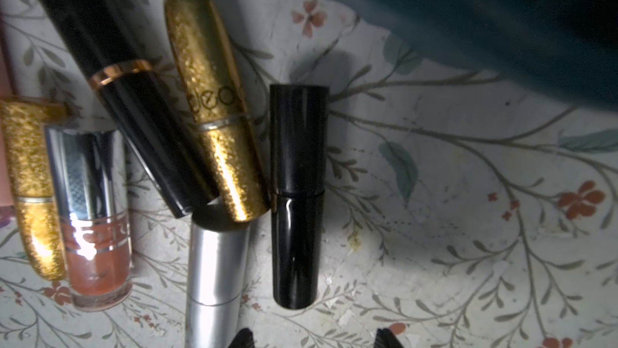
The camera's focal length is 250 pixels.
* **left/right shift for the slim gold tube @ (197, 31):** Left 3.8 centimetres.
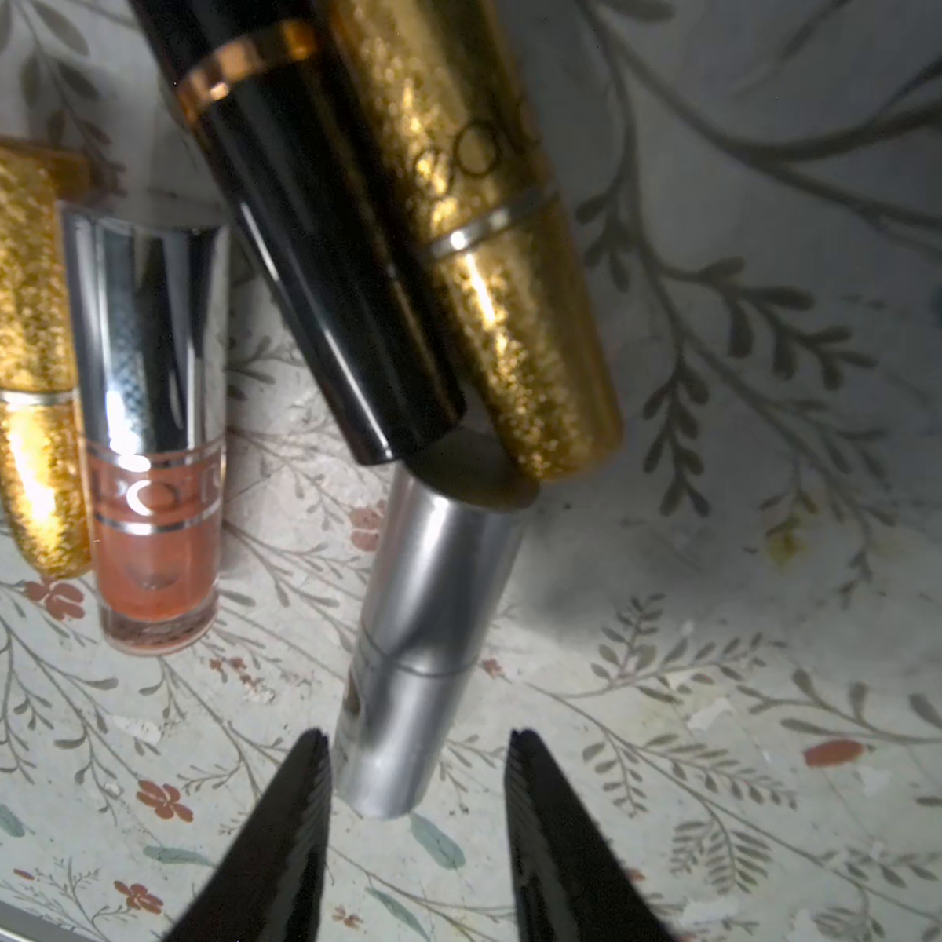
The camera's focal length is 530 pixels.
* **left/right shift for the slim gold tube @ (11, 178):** Left 5.8 centimetres.
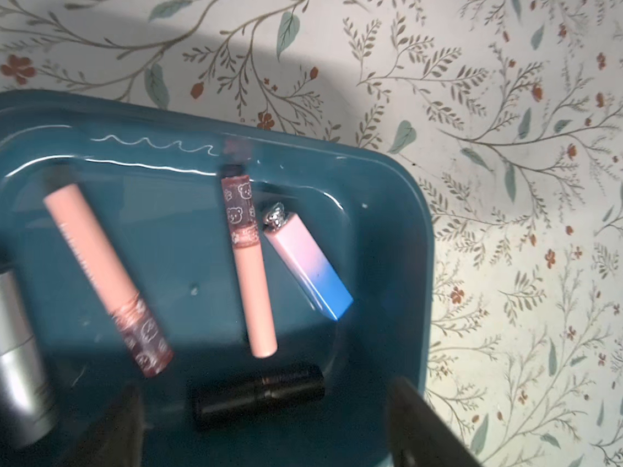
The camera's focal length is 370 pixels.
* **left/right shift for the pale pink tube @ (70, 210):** Left 9.2 centimetres.
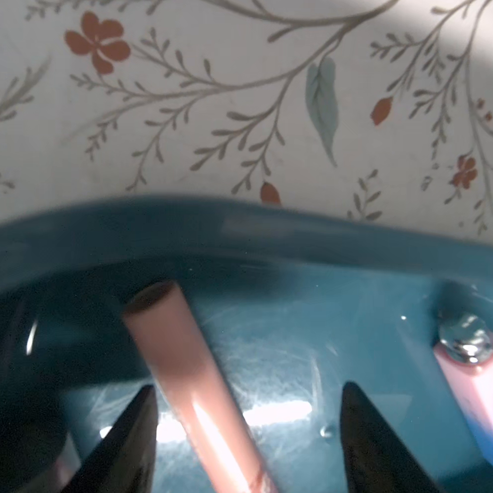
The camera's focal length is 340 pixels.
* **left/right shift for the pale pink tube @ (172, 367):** Left 2.1 centimetres.
